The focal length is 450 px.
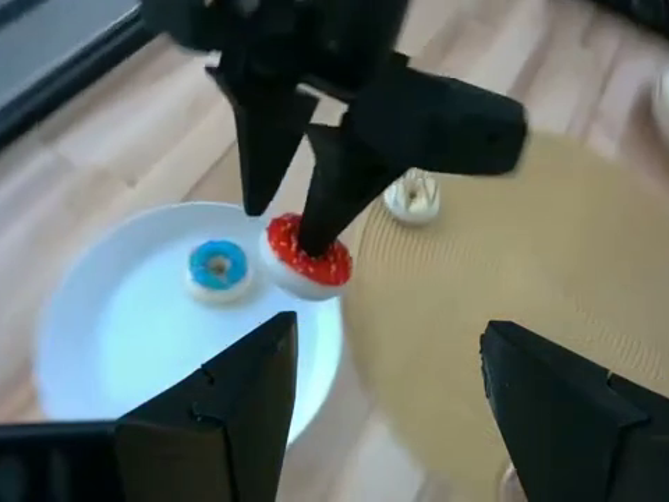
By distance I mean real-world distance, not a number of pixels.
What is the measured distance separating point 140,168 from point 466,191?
0.286 metres

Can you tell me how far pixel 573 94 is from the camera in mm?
501

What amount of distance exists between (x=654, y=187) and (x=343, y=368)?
38.7 centimetres

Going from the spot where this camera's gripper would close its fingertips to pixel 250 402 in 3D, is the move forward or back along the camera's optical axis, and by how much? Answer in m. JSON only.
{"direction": "back", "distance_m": 0.040}

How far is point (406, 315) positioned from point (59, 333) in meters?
0.242

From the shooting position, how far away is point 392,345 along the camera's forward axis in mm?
344

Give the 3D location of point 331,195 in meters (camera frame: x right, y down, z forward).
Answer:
(-0.001, -0.024, 0.199)

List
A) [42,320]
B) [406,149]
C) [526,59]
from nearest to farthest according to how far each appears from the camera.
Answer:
[406,149]
[42,320]
[526,59]

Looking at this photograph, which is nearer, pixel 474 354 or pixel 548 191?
pixel 474 354

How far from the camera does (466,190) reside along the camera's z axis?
0.418 metres

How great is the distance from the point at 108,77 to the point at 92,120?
1.96 inches

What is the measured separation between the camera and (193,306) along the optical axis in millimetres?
333

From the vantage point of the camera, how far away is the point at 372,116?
0.157 m

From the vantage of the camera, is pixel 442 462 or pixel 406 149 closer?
pixel 406 149

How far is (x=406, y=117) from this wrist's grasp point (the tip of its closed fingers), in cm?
7.5

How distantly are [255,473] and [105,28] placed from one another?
18.25 inches

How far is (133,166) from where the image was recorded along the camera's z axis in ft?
1.242

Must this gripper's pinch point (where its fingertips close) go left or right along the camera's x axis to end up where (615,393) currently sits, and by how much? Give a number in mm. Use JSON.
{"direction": "right", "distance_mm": 27}

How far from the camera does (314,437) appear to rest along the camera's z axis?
0.309m

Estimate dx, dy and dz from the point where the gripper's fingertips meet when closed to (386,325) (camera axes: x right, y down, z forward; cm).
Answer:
(2.6, 3.8, 24.1)

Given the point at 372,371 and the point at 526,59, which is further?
the point at 526,59

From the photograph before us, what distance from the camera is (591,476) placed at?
6.4cm

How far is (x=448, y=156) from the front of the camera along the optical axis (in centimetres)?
14.9

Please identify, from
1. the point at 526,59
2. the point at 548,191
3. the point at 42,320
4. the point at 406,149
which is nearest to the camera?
the point at 406,149

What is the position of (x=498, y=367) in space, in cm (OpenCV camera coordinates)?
(3.5, 2.5, 9.4)

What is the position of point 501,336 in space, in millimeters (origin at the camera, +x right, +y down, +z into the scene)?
(35, 18, 92)

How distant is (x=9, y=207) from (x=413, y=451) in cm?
34.9
